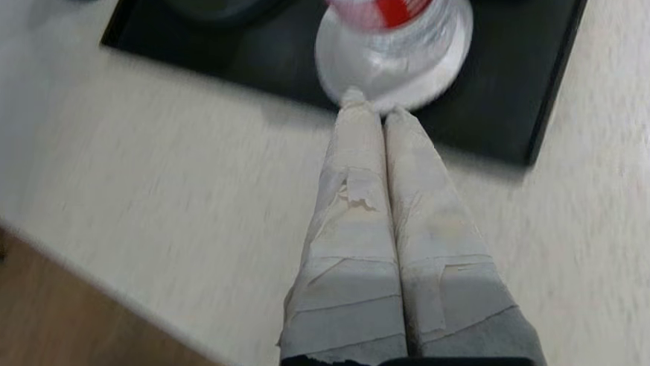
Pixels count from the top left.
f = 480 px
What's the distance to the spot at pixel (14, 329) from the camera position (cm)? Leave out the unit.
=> 146.3
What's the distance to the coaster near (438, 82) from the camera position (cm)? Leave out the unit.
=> 29.2
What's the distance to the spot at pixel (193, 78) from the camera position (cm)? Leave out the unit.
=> 37.6
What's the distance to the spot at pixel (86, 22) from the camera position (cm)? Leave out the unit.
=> 43.4
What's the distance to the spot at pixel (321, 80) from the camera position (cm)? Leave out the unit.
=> 32.3
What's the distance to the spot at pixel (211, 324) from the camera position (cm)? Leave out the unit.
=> 33.5
